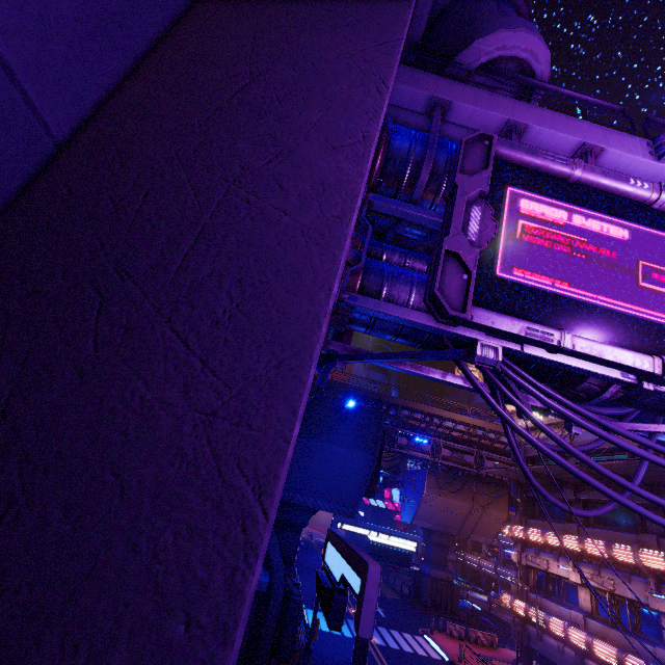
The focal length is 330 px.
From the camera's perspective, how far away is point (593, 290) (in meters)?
4.78

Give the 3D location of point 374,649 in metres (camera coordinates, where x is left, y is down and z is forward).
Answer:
(-2.82, 21.27, 22.28)

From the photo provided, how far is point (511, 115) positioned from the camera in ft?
20.6

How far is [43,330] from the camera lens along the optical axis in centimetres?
234

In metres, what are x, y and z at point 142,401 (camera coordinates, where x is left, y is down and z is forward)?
(1.28, 0.47, 2.24)

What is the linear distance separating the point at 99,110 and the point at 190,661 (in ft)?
14.7

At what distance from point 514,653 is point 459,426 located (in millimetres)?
19054

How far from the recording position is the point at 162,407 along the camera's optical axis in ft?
7.36

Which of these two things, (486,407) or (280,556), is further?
(486,407)

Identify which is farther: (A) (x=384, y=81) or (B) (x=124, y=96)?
(A) (x=384, y=81)

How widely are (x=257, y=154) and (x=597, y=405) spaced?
341 inches

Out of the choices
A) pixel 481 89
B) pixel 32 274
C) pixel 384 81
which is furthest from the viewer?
pixel 481 89

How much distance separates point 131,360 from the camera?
7.68 ft

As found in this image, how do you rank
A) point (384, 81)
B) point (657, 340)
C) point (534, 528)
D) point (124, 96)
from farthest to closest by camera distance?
point (534, 528) > point (657, 340) > point (384, 81) > point (124, 96)

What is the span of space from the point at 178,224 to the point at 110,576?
8.18ft

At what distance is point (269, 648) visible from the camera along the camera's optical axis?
54.4 feet

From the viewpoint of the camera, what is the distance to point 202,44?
3.95 m

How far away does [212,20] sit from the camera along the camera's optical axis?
165 inches

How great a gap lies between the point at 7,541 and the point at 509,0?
1209 centimetres

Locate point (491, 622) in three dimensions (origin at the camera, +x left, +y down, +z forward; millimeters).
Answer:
(-17958, 32699, 37438)

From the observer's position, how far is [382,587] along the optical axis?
1602 inches

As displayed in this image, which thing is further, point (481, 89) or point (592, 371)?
point (481, 89)

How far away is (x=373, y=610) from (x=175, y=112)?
7.62 m
